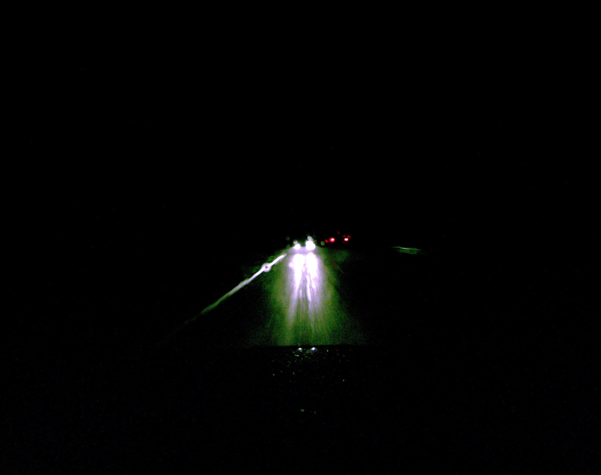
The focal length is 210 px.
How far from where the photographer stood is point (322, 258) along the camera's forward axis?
54.6 feet

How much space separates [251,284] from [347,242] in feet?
53.3

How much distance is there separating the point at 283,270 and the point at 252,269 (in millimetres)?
1752

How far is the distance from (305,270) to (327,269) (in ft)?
3.62

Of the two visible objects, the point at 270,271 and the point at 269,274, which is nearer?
the point at 269,274

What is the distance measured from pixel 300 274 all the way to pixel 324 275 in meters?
1.21

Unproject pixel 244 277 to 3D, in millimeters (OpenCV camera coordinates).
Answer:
(-2215, 1451, 8211)

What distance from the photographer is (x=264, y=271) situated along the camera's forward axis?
1096 centimetres

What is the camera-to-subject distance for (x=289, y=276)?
945cm

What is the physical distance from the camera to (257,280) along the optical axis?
8915mm

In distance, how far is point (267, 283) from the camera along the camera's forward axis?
8.07 meters

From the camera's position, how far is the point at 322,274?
370 inches

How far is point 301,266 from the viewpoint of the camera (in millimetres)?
12539

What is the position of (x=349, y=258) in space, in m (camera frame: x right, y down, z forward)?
(3.58, 1.41, 15.91)

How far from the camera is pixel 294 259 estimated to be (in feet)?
55.8

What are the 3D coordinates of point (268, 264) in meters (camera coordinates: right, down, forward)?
(-2.08, 1.53, 13.04)

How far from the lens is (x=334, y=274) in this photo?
30.4ft

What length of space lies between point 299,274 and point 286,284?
1.92 meters

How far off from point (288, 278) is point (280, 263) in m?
5.41
